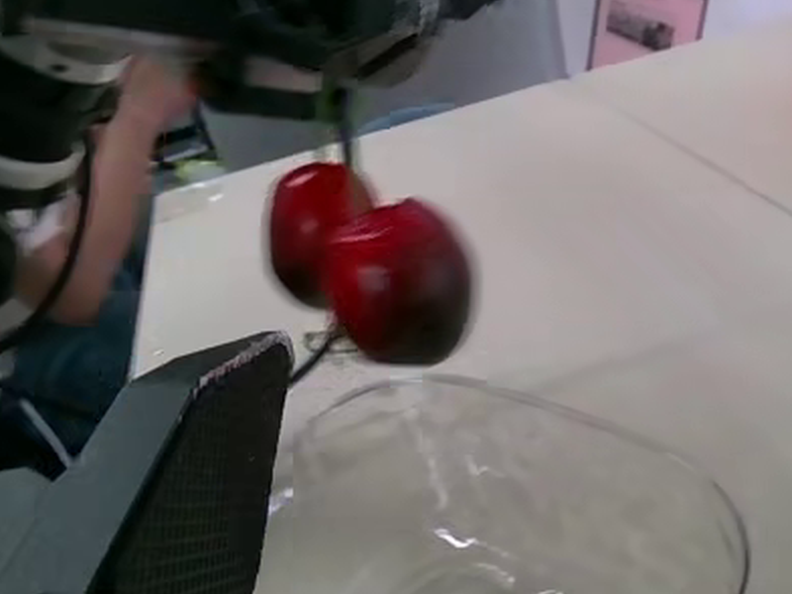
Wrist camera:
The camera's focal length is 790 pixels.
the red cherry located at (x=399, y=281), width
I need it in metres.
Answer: 0.026 metres.
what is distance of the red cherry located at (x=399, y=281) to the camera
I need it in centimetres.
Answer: 13.7 centimetres.
